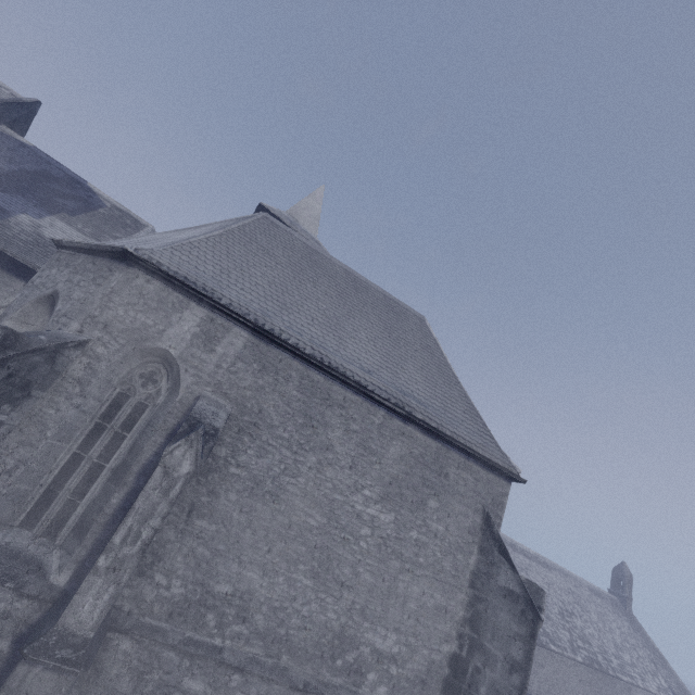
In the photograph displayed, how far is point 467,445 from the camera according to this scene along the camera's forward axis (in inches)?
328

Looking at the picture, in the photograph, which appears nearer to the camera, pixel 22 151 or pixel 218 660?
pixel 218 660

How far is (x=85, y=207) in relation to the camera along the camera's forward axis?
12930 mm

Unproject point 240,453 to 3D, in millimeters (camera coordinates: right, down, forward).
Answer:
(-2069, 2048, 6723)

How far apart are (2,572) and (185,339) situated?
4.34 meters

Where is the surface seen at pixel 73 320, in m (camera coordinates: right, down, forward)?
(-5.04, -0.49, 6.39)

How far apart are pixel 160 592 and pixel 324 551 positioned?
285cm

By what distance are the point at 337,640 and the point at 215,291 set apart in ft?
23.5

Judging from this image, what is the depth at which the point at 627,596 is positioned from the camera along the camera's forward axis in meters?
39.1

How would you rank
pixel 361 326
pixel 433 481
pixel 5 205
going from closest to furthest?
1. pixel 433 481
2. pixel 361 326
3. pixel 5 205

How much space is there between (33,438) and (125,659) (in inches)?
148

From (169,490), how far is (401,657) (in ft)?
18.6

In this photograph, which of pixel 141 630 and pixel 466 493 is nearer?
pixel 141 630

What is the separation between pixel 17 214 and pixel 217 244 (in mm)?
7159

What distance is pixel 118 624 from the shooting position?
5.40 meters

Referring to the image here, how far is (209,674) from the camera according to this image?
561 centimetres

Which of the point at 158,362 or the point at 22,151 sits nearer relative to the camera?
the point at 158,362

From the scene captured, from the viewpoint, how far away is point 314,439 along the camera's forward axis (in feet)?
23.9

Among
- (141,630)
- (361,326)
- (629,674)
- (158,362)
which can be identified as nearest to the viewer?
(141,630)

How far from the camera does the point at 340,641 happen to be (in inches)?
257

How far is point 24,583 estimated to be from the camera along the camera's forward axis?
5.18 m

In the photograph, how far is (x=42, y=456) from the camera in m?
5.75

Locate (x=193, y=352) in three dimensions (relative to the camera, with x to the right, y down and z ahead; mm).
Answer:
(-3040, 97, 6875)
